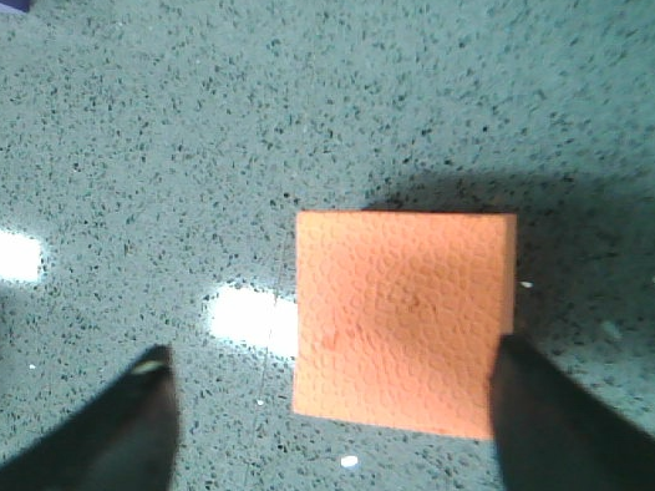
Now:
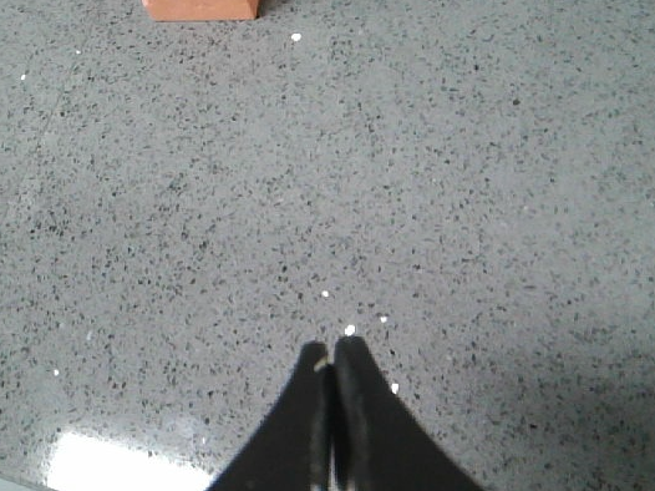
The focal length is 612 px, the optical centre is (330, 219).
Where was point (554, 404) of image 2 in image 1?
out of view
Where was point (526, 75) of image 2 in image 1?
out of view
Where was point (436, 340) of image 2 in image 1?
out of view
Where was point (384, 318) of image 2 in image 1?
out of view
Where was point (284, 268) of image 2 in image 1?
out of view
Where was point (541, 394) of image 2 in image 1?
out of view
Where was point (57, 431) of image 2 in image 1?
out of view
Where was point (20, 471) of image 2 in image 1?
out of view
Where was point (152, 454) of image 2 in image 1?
out of view
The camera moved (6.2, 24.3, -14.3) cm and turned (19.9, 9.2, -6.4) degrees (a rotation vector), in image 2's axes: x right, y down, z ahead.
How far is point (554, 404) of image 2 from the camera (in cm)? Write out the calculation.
Match in image 1: out of view, so can't triangulate
Depth by eye ≈ 24.0 cm
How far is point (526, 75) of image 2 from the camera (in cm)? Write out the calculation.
Match in image 1: out of view, so can't triangulate
Depth by eye ≈ 29.5 cm
